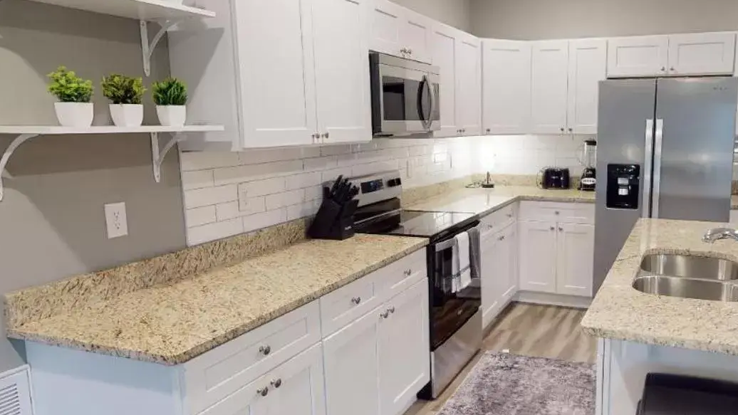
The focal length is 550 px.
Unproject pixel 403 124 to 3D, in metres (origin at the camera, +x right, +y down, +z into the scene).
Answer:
(0.22, -0.47, 3.11)

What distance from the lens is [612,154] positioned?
377 cm

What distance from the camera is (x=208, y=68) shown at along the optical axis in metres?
2.24

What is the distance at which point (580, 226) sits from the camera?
13.3ft

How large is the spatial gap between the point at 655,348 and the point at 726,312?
0.25 metres

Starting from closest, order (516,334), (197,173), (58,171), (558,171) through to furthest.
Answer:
(58,171) → (197,173) → (516,334) → (558,171)

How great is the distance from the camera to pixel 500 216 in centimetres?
392

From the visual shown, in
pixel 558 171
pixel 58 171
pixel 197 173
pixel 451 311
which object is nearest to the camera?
pixel 58 171

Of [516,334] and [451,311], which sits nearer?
[451,311]

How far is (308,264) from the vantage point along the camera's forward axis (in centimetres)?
244

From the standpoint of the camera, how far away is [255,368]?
185 centimetres

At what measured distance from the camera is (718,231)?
77.7 inches

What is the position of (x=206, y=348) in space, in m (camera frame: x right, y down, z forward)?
(-0.42, 0.39, 1.64)

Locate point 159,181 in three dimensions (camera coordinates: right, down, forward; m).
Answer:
(-0.76, -0.10, 2.32)

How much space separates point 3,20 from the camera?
1.87m

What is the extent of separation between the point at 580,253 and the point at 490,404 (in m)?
1.73

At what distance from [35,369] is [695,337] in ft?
6.45

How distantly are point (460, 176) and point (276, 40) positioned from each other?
8.94 feet

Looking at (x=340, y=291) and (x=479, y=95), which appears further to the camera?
(x=479, y=95)

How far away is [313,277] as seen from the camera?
2229mm

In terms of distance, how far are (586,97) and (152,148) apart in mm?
3232

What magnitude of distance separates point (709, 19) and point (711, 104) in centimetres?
98

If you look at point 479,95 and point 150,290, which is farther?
point 479,95
